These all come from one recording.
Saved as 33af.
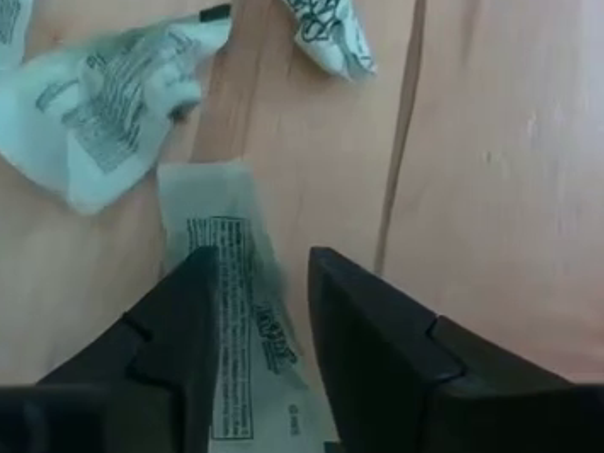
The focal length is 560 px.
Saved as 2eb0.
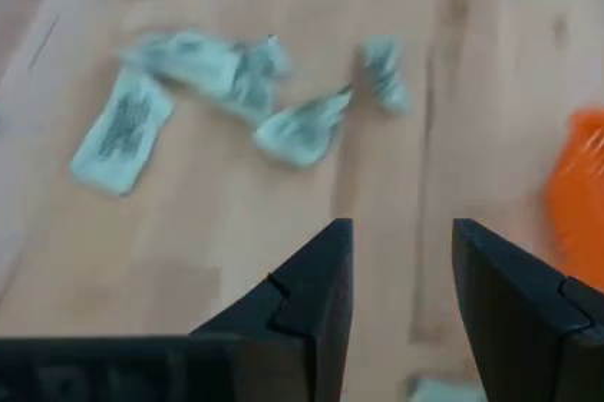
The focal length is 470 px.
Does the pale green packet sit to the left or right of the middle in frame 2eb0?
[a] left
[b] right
a
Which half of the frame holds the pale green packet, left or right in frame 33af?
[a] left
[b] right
a
